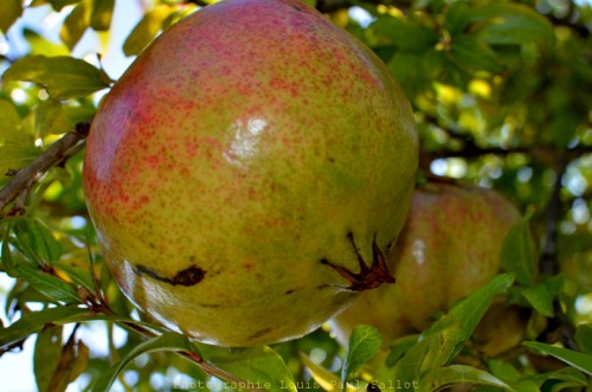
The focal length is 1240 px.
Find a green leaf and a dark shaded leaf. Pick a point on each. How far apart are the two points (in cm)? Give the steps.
Green leaf: pixel (449, 332), depth: about 47.7 cm
Dark shaded leaf: pixel (520, 252), depth: about 56.0 cm
Offset in the image plane: about 5.0 cm
Depth offset = 56.0 - 47.7 = 8.3 cm
Total distance = sqrt(offset in the image plane^2 + depth offset^2) = sqrt(5.0^2 + 8.3^2) = 9.7 cm
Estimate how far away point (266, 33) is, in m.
0.463
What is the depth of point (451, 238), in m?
0.591
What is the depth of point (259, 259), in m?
0.446
